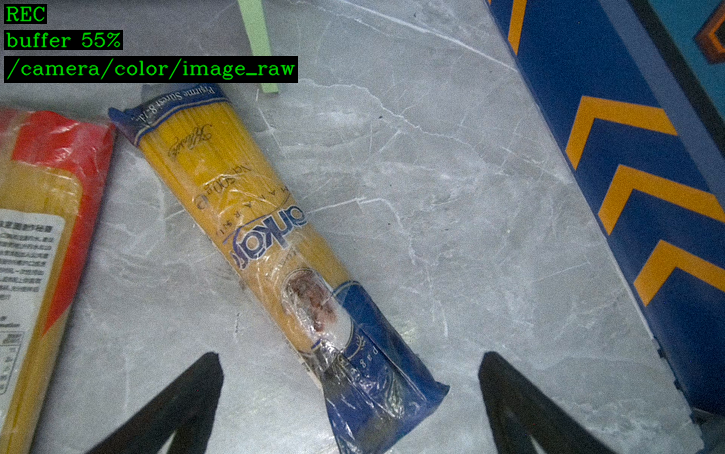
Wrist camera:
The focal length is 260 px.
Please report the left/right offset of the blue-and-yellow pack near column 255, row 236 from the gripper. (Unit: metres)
0.063 m left.
